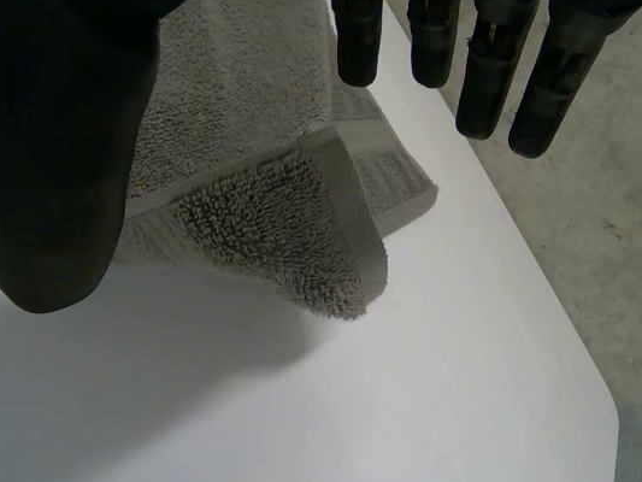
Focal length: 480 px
- depth from camera for the spot at [205, 456]
In m, please. Leave out the unit.
= 0.185
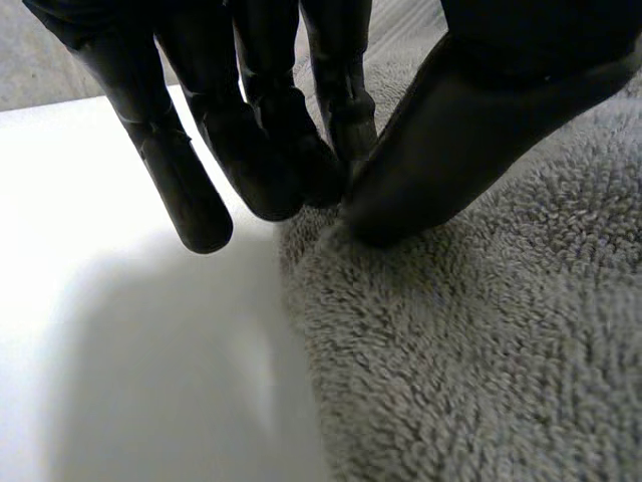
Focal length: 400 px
- depth from camera for the spot at [41, 72]
In m, please. Leave out the unit.
= 0.521
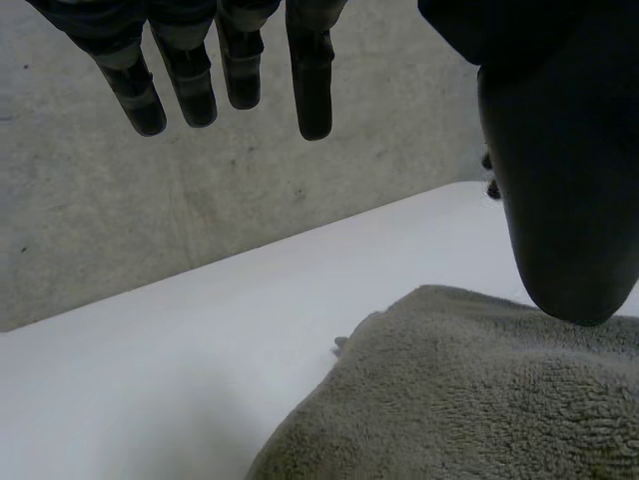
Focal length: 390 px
- depth from camera for the spot at [11, 388]
In m, please. Leave out the unit.
= 0.375
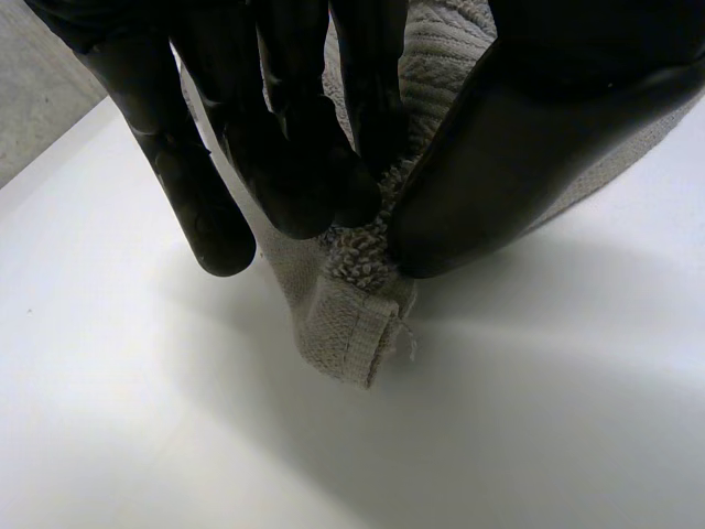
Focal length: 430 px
- depth from camera for the spot at [60, 347]
In m, please. Leave out the unit.
= 0.192
